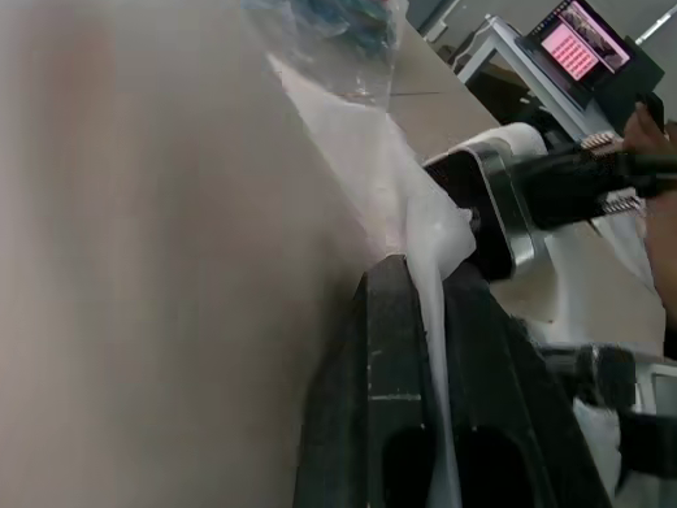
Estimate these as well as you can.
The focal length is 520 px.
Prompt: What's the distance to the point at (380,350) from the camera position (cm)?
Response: 6.5cm

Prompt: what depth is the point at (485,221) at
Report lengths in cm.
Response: 13.6cm

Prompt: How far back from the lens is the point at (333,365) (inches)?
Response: 2.7in

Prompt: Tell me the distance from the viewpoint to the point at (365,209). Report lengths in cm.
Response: 9.4cm

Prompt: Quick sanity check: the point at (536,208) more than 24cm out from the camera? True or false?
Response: False

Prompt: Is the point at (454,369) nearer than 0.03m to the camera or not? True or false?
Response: False

